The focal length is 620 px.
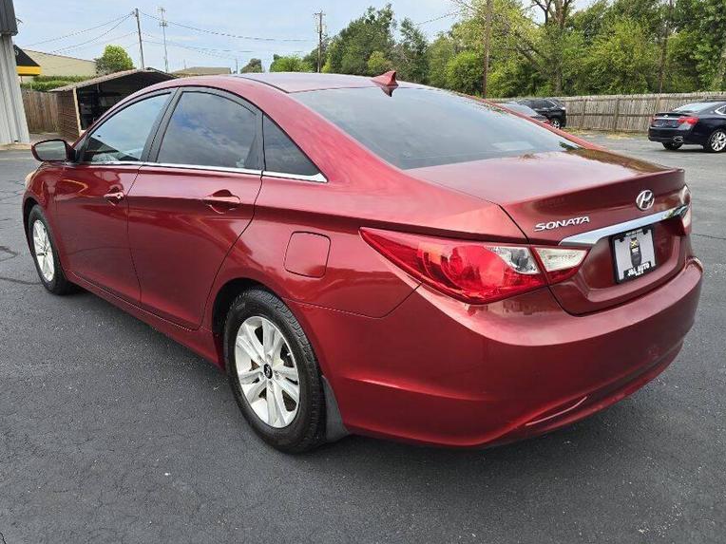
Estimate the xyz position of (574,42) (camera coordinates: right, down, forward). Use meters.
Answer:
(15.08, -16.39, 44.60)

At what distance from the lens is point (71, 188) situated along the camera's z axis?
4038 mm

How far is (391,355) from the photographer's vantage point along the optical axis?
2.10m

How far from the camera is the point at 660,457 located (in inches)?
104

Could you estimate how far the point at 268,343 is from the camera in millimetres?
2591

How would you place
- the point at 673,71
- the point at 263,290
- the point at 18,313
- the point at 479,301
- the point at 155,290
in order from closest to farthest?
the point at 479,301
the point at 263,290
the point at 155,290
the point at 18,313
the point at 673,71

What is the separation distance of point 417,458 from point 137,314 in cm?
186

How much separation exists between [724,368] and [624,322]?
1756mm

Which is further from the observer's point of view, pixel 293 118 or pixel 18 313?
pixel 18 313

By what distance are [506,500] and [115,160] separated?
2824 mm

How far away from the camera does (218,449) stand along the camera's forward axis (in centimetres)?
273

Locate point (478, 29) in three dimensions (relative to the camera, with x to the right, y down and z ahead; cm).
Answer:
(803, -1686, 4355)

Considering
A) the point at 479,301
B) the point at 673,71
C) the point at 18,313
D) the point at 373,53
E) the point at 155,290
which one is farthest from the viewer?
the point at 373,53

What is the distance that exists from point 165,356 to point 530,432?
2379 millimetres

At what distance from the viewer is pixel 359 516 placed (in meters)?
2.28

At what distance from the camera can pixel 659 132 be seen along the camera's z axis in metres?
18.3

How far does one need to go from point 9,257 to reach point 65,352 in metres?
2.89

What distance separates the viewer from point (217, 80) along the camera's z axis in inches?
125

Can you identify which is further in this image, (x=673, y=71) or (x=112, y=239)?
(x=673, y=71)

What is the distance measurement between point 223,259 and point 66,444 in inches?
43.0

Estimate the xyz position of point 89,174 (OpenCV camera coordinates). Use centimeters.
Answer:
(-168, -60, 384)

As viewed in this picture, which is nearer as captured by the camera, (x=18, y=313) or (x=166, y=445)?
(x=166, y=445)

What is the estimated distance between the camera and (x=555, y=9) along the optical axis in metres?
46.1
